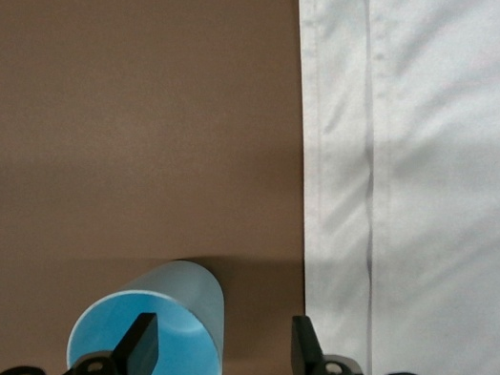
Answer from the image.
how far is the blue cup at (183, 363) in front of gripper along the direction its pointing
The fingertips would come level with the blue cup at (183, 363) after a forward move of 6.0 centimeters.
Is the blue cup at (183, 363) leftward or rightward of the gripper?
The blue cup at (183, 363) is positioned to the gripper's left.
